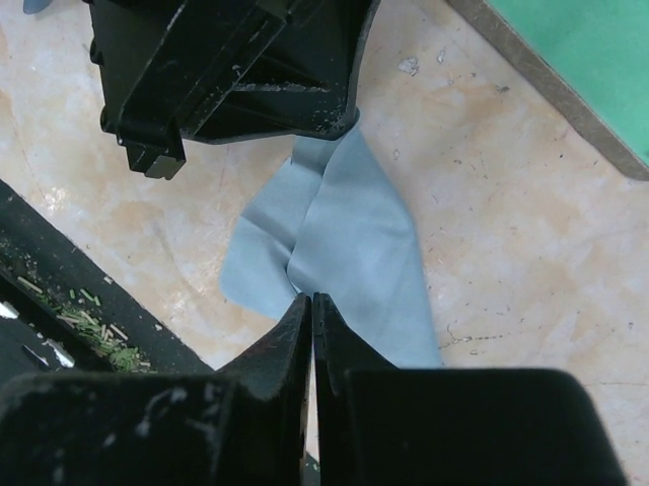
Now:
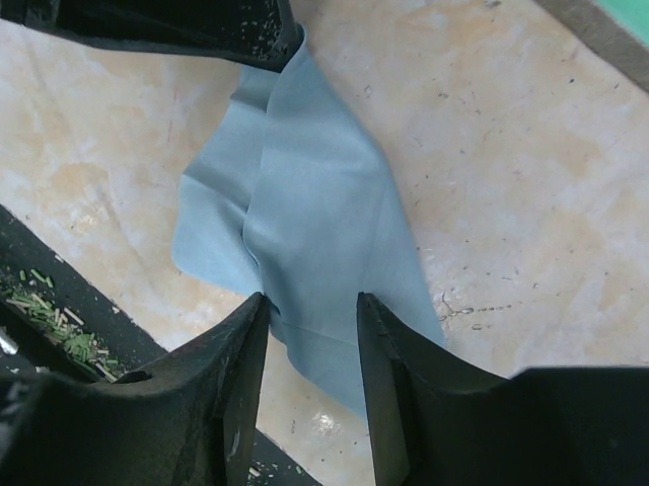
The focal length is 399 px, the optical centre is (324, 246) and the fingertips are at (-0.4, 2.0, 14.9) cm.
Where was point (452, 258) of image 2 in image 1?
[457, 296]
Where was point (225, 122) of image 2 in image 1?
[279, 175]
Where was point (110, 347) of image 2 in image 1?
[151, 360]
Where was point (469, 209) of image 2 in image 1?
[473, 256]
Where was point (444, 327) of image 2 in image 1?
[448, 352]
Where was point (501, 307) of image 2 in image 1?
[494, 337]
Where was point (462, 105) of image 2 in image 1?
[473, 171]
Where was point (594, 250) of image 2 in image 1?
[570, 293]
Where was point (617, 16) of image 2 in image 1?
[600, 115]
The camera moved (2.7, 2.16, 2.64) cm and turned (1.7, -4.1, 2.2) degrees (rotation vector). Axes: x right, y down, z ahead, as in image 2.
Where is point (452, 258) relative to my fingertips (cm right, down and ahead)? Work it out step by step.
Same point in image 1: (457, 296)
Lens distortion: small
With the camera's turn undone = (457, 296) rotated by (-1.7, 4.1, -2.2) degrees = (492, 304)
Disparity in y = 304 − 258 = 46 px
Pixels from centre = 304 − 246 = 58 px
Depth = (focal length × move down − pixels from centre × move ahead) / disparity = (399 × 2.16 − 58 × 2.64) / 46 = (861.84 − 153.12) / 46 = 708.72 / 46 = 15.4 cm
Right of the camera = (x − centre x) × depth / focal length = (452 − 324) × 15.4 / 399 = 4.9 cm
Down from the camera = (y − centre y) × depth / focal length = (258 − 246) × 15.4 / 399 = 0.5 cm
From the fingertips = (right, down, depth) − fingertips = (4.9, 0.5, 15.4) − (-0.4, 2.0, 14.9) = (5.3, -1.5, 0.5) cm
Is that point where the fingertips would close? no
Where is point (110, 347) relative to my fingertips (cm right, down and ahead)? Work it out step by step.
Same point in image 1: (151, 360)
Lens distortion: small
With the camera's turn undone = (151, 360) rotated by (-1.7, 4.1, -2.2) degrees = (187, 376)
Disparity in x = 187 − 110 = 77 px
Pixels from centre = 187 − 324 = -137 px
Depth = (focal length × move right − pixels from centre × move ahead) / disparity = (399 × 2.7 − (-137) × 2.64) / 77 = (1077.3 − (-361.68)) / 77 = 1438.98 / 77 = 18.7 cm
Right of the camera ≈ -10.2 cm
Down from the camera ≈ 4.8 cm
From the fingertips = (right, down, depth) − fingertips = (-10.2, 4.8, 18.7) − (-0.4, 2.0, 14.9) = (-9.8, 2.8, 3.8) cm
Is that point where the fingertips would close? no
